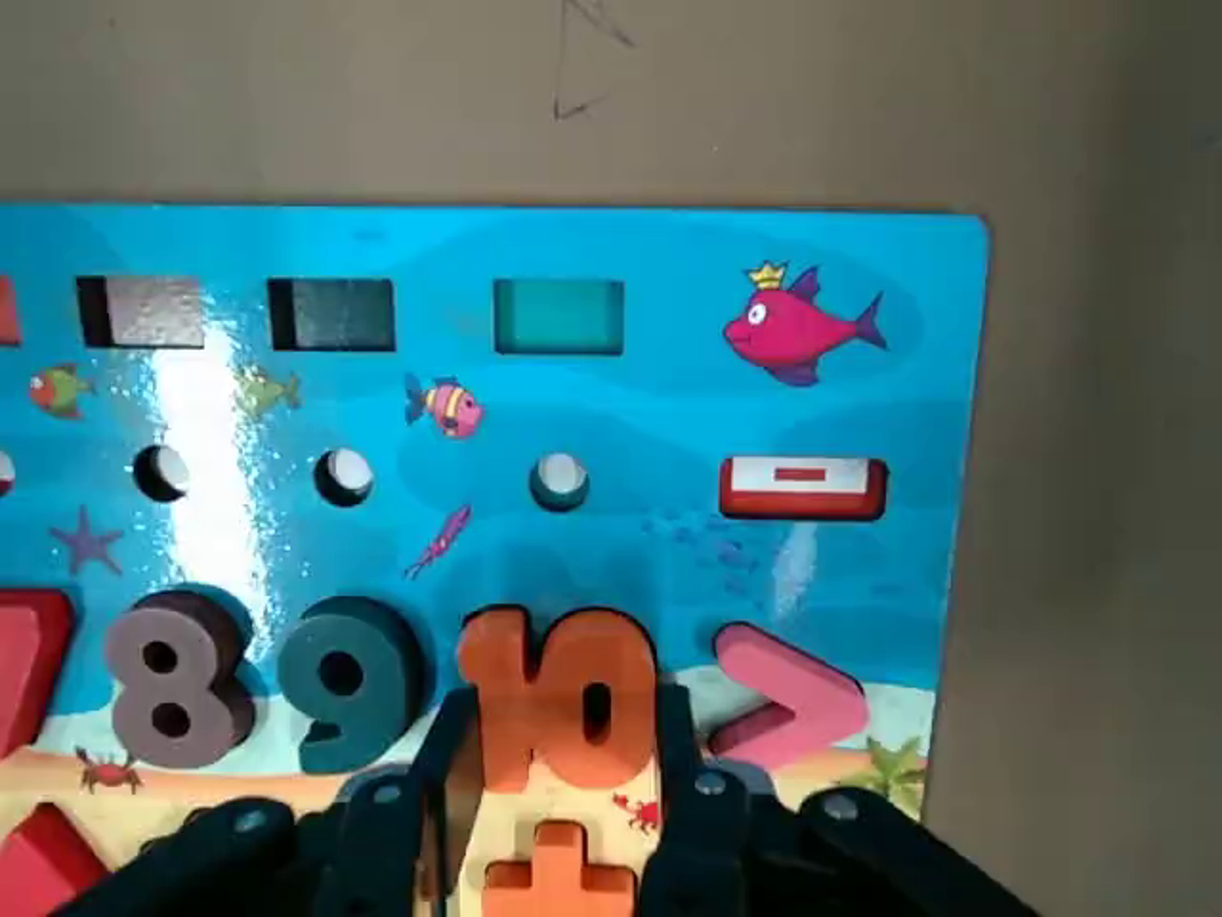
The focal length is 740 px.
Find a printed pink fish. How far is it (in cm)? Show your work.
Location: (447, 402)
Edge pixels: (409, 404), (481, 410)
Size in the image = √((481 − 409)² + (410 − 404)²) = 72 px
Actual size ≈ 1.5 cm
Distance = focal length × actual size ÷ size in the image = 740 × 1.5 ÷ 72 = 15.4 cm
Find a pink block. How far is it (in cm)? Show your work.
Location: (816, 707)
Edge pixels: (786, 762), (793, 648)
Size in the image = √((793 − 786)² + (762 − 648)²) = 114 px
Actual size ≈ 2.5 cm
Distance = focal length × actual size ÷ size in the image = 740 × 2.5 ÷ 114 = 16.2 cm
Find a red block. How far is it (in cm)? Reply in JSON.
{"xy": [35, 616], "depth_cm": 15.5}
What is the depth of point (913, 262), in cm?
13.9
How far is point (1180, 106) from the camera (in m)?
0.135
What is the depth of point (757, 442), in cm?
14.8
